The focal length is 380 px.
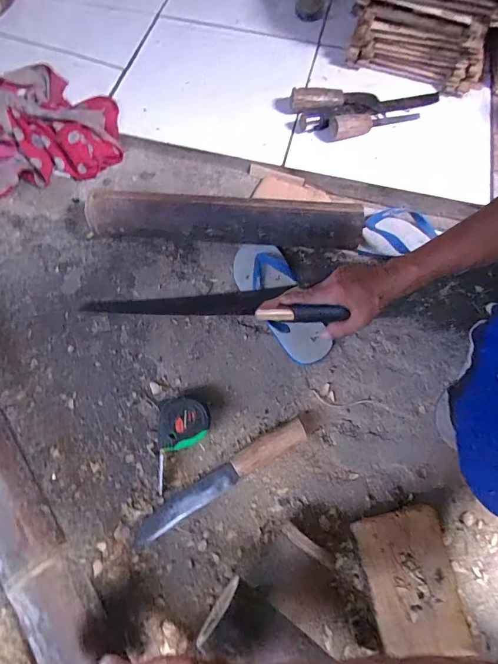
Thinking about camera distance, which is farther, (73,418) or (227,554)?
(73,418)

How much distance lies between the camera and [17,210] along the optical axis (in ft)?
2.414

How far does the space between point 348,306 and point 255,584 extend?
15.98 inches

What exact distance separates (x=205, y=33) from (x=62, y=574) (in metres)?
1.083

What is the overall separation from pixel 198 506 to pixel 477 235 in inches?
21.06

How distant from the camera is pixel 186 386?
0.628m

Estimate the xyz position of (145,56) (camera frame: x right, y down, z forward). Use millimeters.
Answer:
(-228, -608, 829)

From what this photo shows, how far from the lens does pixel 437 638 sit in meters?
0.457

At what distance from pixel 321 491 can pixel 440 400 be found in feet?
0.805

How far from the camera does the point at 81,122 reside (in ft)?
2.391

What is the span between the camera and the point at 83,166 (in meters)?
0.734

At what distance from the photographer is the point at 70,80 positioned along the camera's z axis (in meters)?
0.815

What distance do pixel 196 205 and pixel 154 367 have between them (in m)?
0.289

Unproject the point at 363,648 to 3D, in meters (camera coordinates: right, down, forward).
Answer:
(0.149, 0.414, 0.490)

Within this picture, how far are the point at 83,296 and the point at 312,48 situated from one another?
0.789m

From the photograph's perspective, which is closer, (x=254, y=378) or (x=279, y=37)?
(x=254, y=378)

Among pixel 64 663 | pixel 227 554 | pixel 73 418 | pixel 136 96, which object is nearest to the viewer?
pixel 64 663

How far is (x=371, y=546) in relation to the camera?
50.0cm

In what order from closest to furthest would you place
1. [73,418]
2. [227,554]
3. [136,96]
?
[227,554] → [73,418] → [136,96]

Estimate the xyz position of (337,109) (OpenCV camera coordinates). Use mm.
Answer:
(179, -453, 763)

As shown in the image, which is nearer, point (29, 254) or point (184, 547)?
point (184, 547)

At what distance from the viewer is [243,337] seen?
65.8 cm

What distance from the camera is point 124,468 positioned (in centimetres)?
57.6
